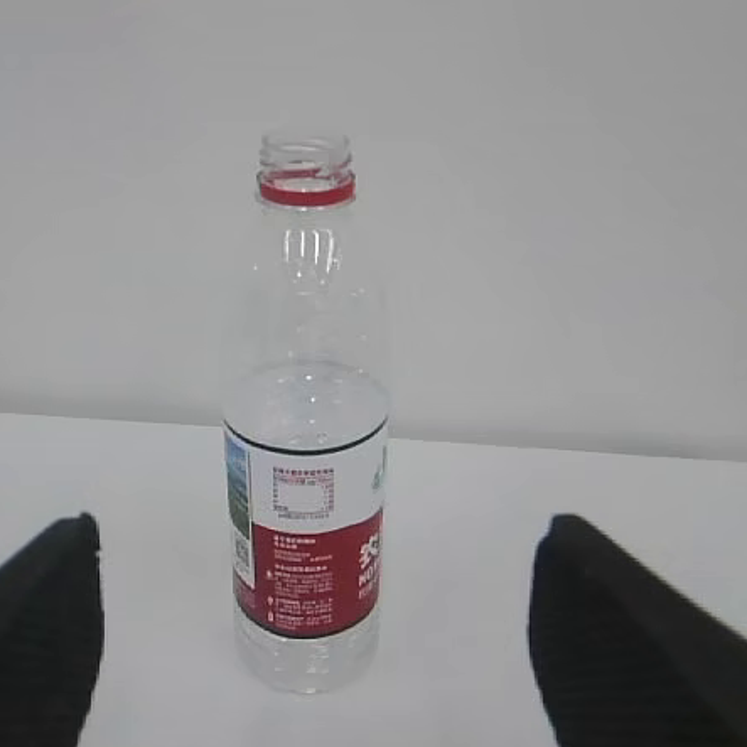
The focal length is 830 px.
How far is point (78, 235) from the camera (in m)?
0.482
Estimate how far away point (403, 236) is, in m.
0.457
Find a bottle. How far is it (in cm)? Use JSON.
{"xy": [306, 408], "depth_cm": 28.2}
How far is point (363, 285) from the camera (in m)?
0.476
